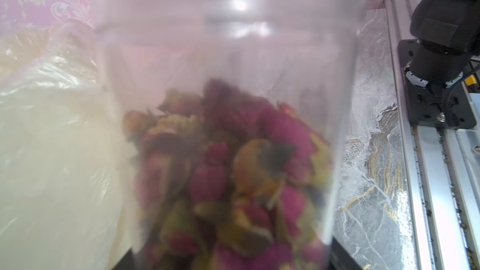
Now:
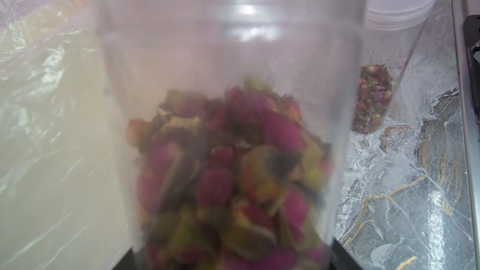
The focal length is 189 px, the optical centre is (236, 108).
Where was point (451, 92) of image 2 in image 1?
[391, 107]
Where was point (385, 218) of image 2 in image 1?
[343, 229]
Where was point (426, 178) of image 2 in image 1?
[375, 188]
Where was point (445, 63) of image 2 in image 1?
[385, 81]
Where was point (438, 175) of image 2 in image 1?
[384, 184]
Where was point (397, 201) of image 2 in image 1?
[353, 212]
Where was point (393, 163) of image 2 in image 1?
[348, 176]
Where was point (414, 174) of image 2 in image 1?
[366, 185]
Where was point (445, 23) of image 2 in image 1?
[384, 46]
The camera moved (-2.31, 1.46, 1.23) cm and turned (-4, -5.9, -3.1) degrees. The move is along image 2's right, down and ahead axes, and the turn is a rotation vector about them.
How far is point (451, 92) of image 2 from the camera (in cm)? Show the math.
In image 1: (391, 107)
Lens distortion: small
Corrected for the turn = (391, 107) rotated by (4, 5.9, 3.1) degrees = (427, 103)
Disparity in x = 427 − 451 = -24 px
Pixels from centre = 427 − 236 = 191 px
Depth = (focal length × move right − pixels from centre × move ahead) / disparity = (189 × (-2.31) − 191 × 1.23) / (-24) = (-436.59 − 234.93) / (-24) = -671.52 / (-24) = 28.0 cm
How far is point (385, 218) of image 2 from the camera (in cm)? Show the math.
In image 1: (343, 229)
Lens distortion: small, but non-square pixels can throw off triangulation
Depth ≈ 22.1 cm
